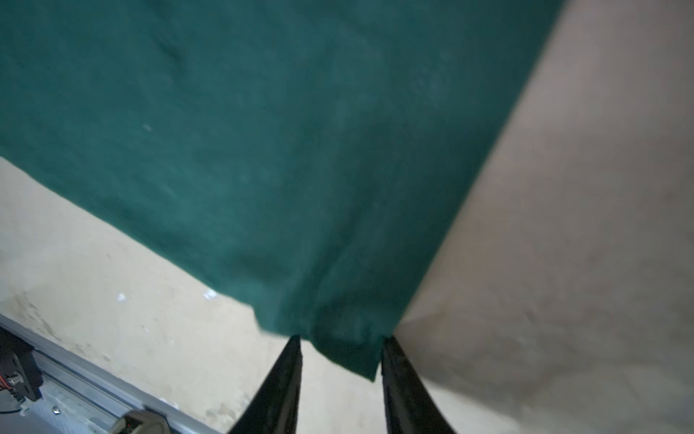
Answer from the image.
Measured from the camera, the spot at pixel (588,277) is 0.07 m away.
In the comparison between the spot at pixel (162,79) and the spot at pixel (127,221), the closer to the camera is the spot at pixel (162,79).
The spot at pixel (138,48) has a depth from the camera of 0.09 m.
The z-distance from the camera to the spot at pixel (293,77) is 0.07 m.
